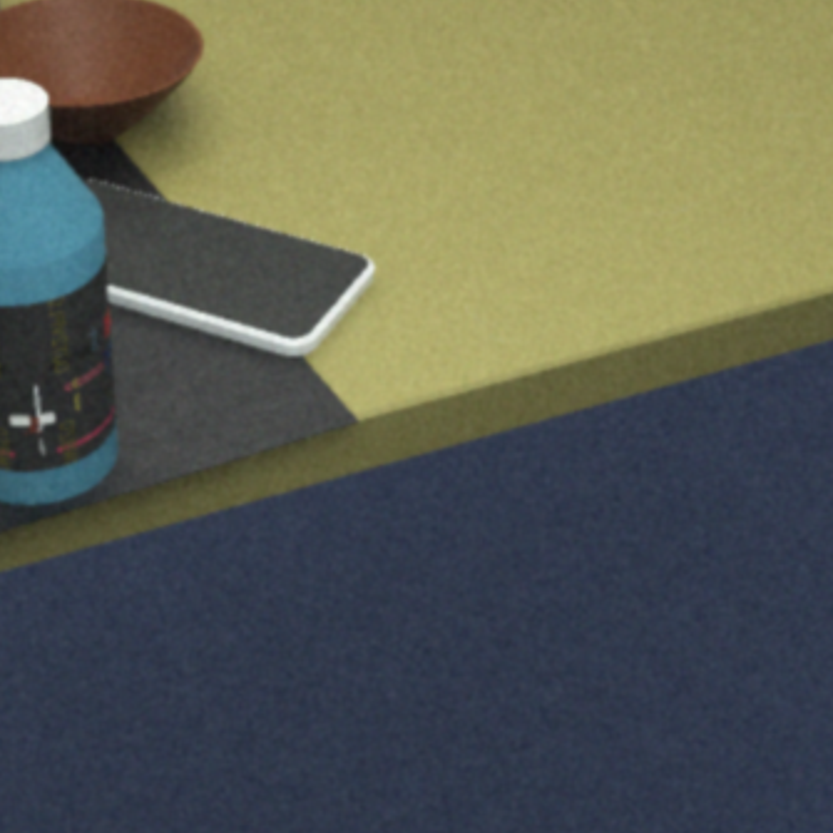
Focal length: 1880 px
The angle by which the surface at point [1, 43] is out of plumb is 40°.
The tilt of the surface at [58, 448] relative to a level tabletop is 90°.
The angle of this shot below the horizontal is 37°.
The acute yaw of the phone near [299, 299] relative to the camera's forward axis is 68°.
